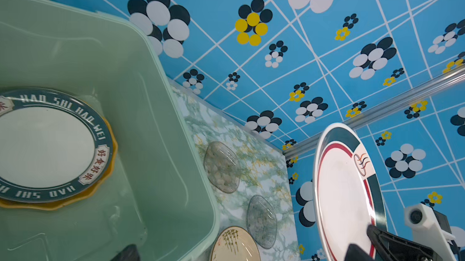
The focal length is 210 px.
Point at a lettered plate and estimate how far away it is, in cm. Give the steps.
Position in the image: (38, 145)
Edges: (33, 88), (33, 202)
Size in pixels = 202 - 88 = 114 px
Actual size ≈ 17.5 cm
Depth = focal length × actual size / size in pixels = 210 × 17.5 / 114 = 32.2 cm
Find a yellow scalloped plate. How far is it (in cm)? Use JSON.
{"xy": [37, 206], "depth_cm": 30.8}
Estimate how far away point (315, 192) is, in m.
0.210
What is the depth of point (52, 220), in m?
0.330
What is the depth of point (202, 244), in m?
0.293
